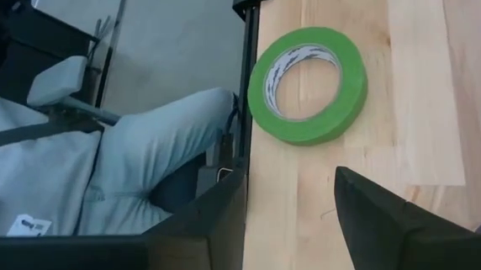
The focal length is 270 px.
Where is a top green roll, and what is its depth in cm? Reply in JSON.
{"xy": [313, 42], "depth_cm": 27.8}
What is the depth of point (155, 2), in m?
2.003
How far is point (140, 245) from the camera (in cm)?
3.5
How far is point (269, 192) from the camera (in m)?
0.284
